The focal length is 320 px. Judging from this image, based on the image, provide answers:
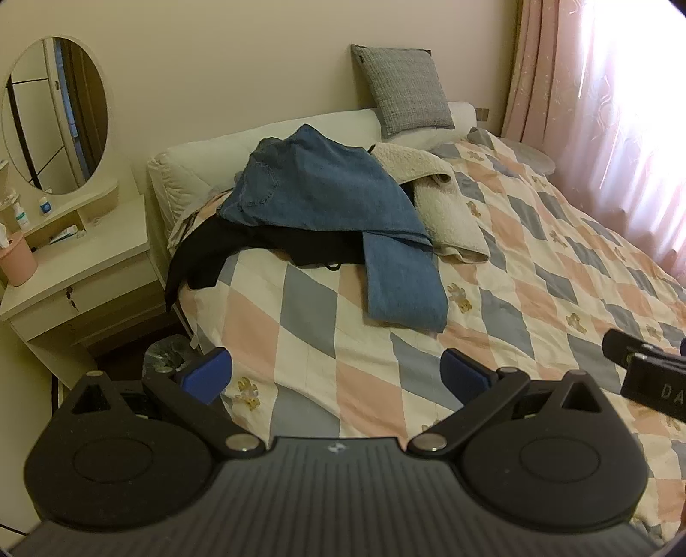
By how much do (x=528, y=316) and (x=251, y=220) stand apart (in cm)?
73.4

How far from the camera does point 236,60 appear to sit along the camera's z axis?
0.89m

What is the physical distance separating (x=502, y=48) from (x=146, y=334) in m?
2.48

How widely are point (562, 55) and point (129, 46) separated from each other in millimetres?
2064

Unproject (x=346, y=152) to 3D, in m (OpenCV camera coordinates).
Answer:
(0.024, -0.293, 0.744)

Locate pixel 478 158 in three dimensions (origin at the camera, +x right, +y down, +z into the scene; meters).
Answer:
(0.568, -0.458, 1.131)

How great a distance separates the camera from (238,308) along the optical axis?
0.66 meters

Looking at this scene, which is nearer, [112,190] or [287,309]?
[287,309]

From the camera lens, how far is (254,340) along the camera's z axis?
0.62m

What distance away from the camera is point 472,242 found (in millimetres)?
755

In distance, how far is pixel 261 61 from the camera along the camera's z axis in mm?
932

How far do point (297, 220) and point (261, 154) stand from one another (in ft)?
0.64

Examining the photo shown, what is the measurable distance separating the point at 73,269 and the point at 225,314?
1.739 ft

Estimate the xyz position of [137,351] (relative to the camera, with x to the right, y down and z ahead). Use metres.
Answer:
(-0.910, 0.363, 1.228)

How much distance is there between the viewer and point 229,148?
94.1 cm

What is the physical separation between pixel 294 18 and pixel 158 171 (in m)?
0.73

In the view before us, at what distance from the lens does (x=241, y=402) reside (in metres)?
0.55

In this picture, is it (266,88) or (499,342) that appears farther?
(266,88)

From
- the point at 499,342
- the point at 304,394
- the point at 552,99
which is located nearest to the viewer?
the point at 304,394

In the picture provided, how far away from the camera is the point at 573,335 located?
64.8cm

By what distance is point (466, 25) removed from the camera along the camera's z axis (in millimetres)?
1199

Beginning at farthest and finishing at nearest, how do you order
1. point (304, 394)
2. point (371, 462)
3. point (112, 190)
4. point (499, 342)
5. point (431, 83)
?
1. point (431, 83)
2. point (112, 190)
3. point (499, 342)
4. point (304, 394)
5. point (371, 462)
